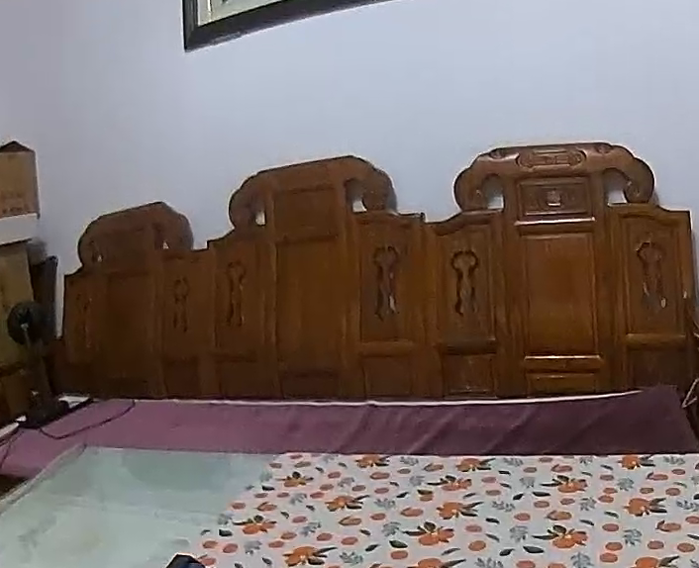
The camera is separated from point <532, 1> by 1.51 m.
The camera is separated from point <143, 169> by 2.05 m.
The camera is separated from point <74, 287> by 2.16 m.
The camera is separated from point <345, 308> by 1.72 m.
